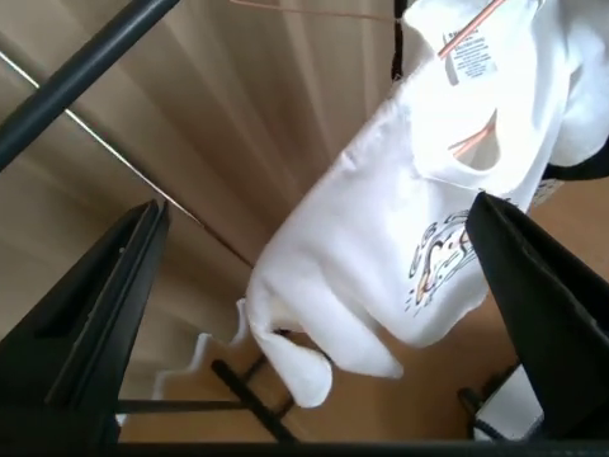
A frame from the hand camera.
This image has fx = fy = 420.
1. what is the distance from camera to pixel [248, 56] minus the distance to pixel [201, 19]
Report lengths in mm.
142 mm
2. What depth would a depth sensor at the camera report for pixel [170, 276] in mm?
1052 mm
3. Which has the larger depth value, pixel [174, 276] or pixel [46, 158]?
pixel [174, 276]
4. Give me the range from the camera to pixel [352, 59]. Report lengths in mm.
1102 mm
5. What depth would a depth sensor at the camera report for pixel [410, 377] in mm?
1253 mm
